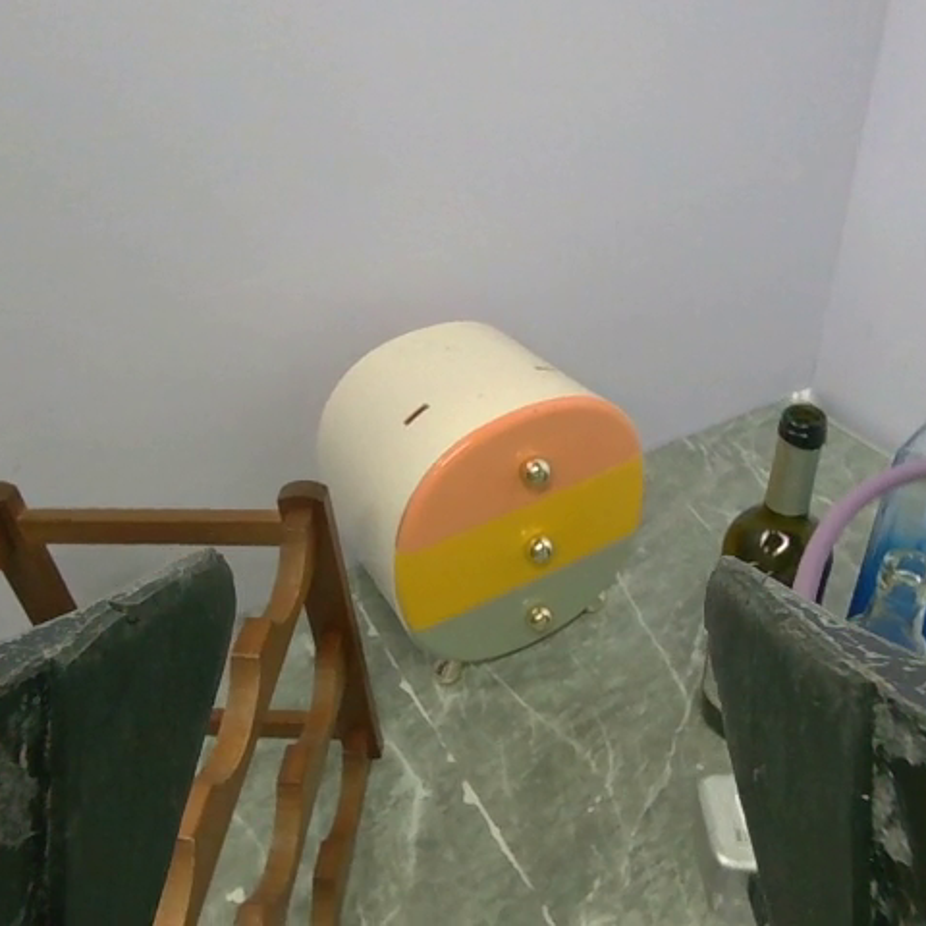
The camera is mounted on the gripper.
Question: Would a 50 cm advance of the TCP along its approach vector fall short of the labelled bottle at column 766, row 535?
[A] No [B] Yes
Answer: [A]

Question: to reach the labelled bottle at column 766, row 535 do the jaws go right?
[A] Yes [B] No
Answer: [A]

